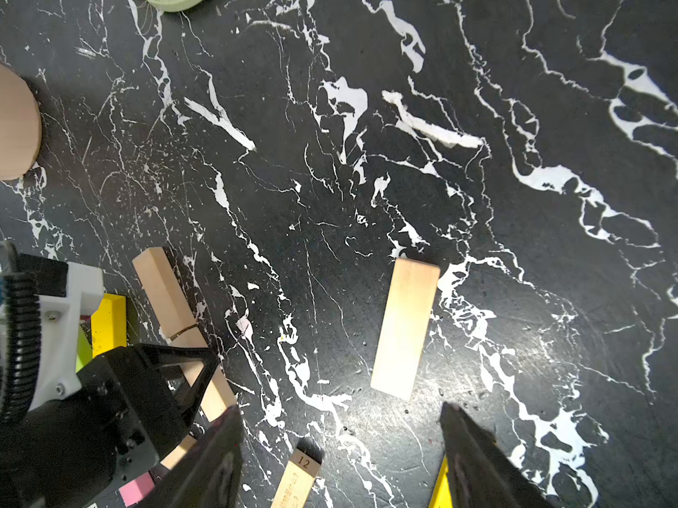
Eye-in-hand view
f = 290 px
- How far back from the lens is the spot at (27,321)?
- 12.4 cm
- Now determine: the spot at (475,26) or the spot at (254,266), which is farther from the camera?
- The spot at (254,266)
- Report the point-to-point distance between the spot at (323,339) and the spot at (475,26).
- 22.6 cm
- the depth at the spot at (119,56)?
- 26.8 cm
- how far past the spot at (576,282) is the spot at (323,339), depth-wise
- 5.6 cm
